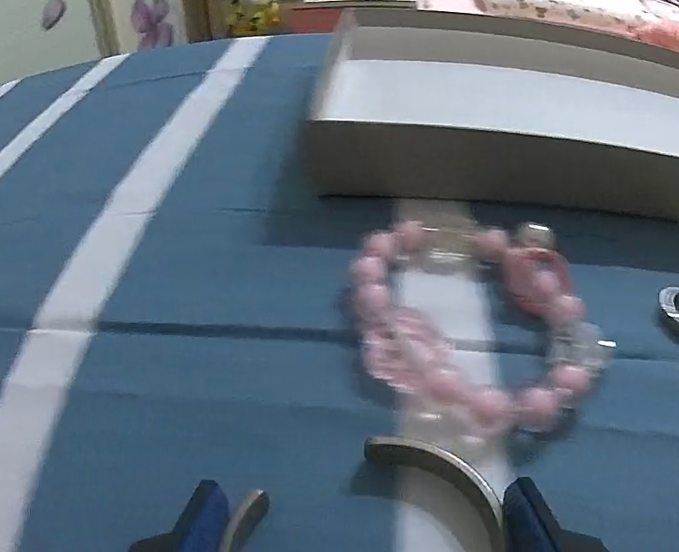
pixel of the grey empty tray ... [584, 180]
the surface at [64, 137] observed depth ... 29.9 cm
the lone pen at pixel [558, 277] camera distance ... No lone pen in view
